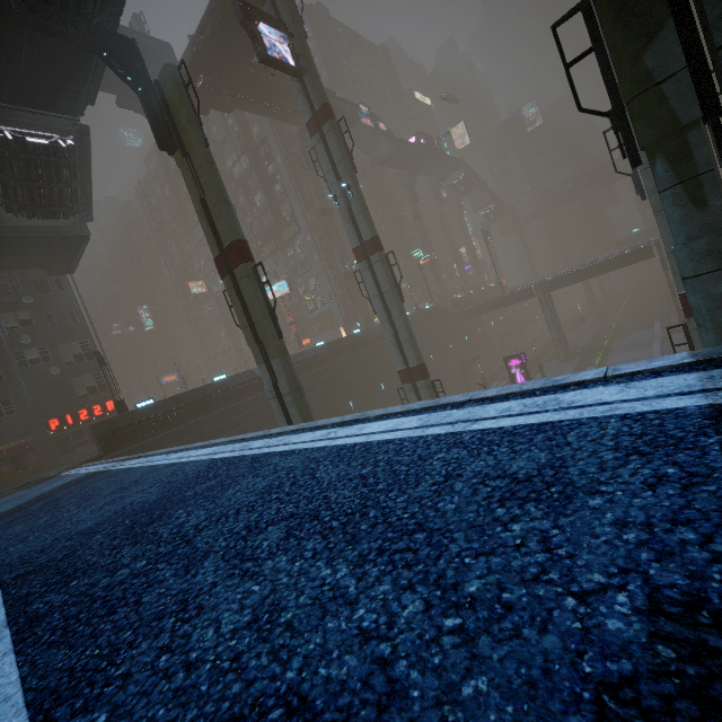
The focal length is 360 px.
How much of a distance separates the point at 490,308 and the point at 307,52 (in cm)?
4102

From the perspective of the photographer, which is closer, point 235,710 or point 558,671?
point 558,671

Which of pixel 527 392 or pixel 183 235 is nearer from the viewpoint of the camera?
pixel 527 392

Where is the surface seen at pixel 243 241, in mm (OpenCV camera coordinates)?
(-5286, -5337, 16188)

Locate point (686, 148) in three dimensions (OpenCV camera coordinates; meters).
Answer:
(5.98, -3.91, 6.64)

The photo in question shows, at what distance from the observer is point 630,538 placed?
1315 millimetres

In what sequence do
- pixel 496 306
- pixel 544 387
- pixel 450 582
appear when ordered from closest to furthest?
pixel 450 582 < pixel 544 387 < pixel 496 306

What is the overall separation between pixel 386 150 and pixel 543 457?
61724 millimetres

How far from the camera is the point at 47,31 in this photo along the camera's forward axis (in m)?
13.7

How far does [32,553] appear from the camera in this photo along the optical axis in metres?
4.39

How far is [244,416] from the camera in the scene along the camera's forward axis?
28.3 m

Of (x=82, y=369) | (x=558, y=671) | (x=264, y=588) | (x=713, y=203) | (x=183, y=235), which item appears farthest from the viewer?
(x=183, y=235)

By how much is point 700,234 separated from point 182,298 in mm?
83276

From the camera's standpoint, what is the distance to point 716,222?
666cm

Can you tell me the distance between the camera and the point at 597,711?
86 cm

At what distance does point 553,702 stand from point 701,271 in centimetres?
891

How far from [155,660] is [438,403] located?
324cm

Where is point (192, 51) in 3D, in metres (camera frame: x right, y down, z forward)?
(-14.59, -26.79, 31.23)

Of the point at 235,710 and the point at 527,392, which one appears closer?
the point at 235,710

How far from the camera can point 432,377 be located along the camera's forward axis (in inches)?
1935

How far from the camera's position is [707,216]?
6.70 meters

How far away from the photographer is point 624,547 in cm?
129

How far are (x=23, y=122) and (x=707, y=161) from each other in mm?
27531
